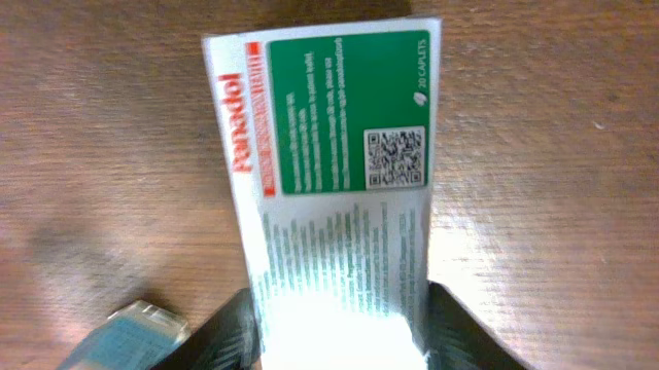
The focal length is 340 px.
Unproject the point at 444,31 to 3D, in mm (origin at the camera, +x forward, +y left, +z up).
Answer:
(92, -33, 42)

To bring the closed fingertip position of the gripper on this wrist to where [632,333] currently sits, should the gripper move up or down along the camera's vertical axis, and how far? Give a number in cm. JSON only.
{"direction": "down", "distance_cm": 2.3}

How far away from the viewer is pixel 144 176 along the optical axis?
0.117 meters

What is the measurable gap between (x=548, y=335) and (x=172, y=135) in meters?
0.160

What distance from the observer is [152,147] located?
11.2 cm

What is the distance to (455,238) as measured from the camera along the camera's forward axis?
11.7 cm

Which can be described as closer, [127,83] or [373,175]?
[373,175]

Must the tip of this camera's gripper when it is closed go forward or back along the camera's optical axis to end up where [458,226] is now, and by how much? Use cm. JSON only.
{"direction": "forward", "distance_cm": 2.0}

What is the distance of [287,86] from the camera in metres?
0.070

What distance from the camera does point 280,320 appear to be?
8.9 centimetres

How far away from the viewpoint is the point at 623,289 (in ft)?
0.395

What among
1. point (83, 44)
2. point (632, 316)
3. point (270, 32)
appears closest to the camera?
point (270, 32)

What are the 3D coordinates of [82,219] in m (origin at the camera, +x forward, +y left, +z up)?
(0.126, 0.093, -0.014)

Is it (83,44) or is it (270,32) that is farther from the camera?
(83,44)

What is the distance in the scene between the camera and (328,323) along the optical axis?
88mm

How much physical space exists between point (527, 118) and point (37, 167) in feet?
0.544

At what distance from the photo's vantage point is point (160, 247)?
0.422 ft

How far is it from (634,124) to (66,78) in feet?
0.573

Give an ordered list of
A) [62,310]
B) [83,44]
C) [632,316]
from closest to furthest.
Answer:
[83,44], [632,316], [62,310]

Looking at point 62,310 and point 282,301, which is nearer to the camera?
point 282,301

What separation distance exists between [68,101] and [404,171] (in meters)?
0.110

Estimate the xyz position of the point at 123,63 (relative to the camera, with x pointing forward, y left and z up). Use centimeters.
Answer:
(10.2, 6.3, 3.7)

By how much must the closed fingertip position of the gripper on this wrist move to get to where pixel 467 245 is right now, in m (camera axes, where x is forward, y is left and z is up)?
(0.023, -0.050, 0.013)

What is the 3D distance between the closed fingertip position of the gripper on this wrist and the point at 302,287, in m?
0.014

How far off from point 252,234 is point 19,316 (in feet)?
0.483

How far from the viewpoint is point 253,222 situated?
0.080 meters

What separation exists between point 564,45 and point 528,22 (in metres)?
0.012
